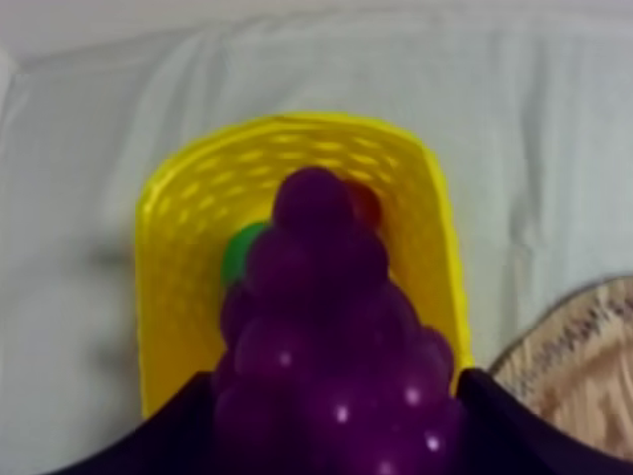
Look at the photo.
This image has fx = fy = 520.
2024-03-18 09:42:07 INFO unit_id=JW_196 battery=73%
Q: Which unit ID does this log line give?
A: JW_196
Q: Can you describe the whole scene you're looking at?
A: A bunch of purple grapes, probably artificial, is close to the camera between the dark gripper fingers. Behind it is a yellow basket with a green and a red round object inside, resting on a whitish cloth. Part of a round, brown woven-looking item shows at the right edge.
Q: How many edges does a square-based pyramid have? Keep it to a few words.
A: Eight edges
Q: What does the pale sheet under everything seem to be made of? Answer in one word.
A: Fabric
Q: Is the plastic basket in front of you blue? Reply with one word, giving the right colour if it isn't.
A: Yellow
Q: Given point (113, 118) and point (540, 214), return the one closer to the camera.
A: point (540, 214)
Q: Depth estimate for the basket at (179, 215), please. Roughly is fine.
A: 348 mm
